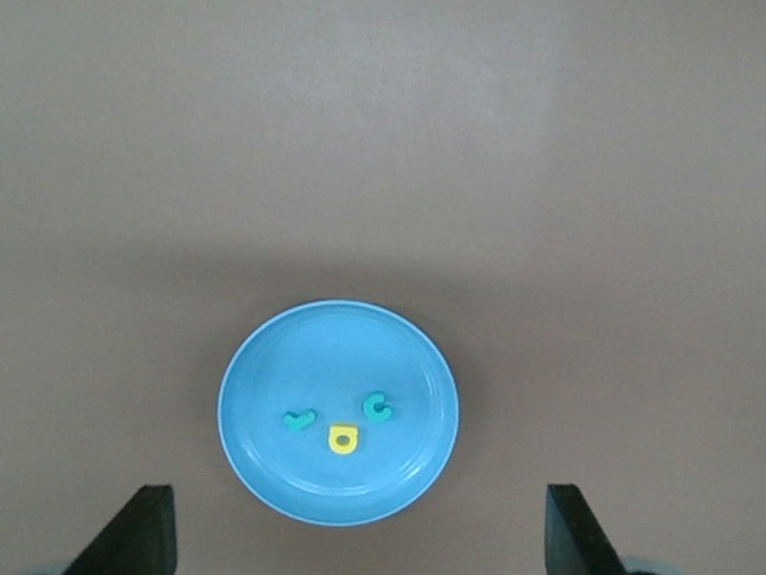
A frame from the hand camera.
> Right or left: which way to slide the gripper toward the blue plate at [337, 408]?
left
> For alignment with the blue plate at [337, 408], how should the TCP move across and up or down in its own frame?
left by 4.5 cm, down by 9.6 cm
